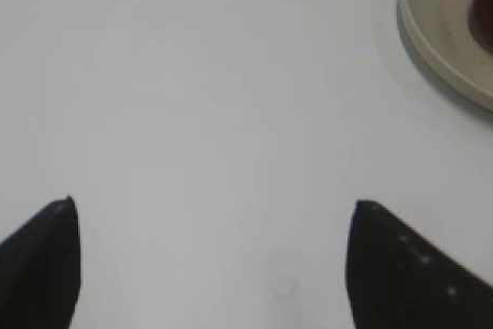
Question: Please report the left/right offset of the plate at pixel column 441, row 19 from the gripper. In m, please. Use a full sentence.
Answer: The TCP must translate sideways to align with the plate at pixel column 441, row 19, by 0.191 m to the right.

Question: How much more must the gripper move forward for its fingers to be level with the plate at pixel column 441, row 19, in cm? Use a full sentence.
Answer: In the gripper's forward direction, the gap from the tips to the plate at pixel column 441, row 19 measures 32.9 cm.

